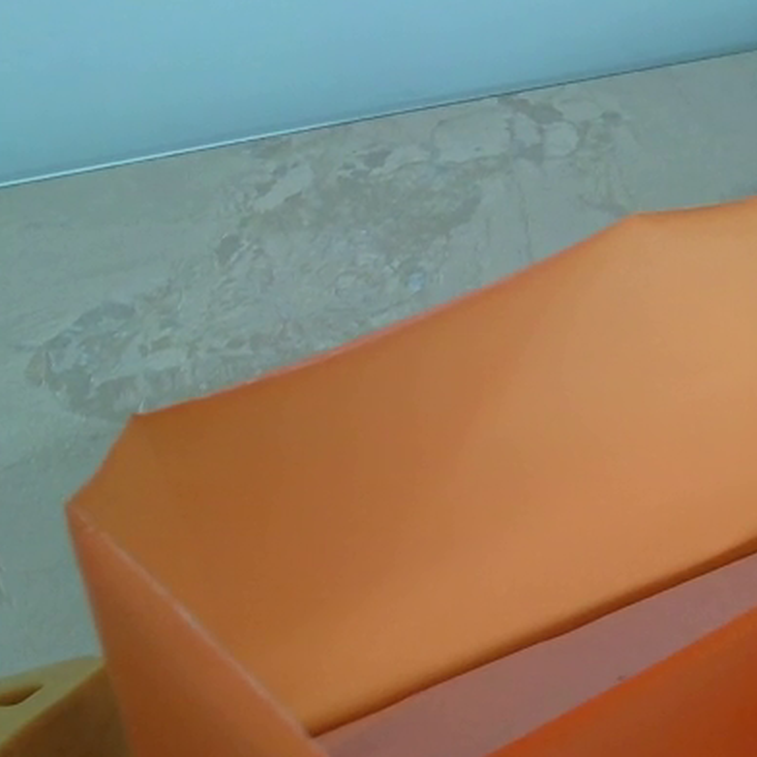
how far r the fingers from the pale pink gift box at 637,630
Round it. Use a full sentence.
The distance separating the pale pink gift box at 637,630 from the fingertips is 4 cm.
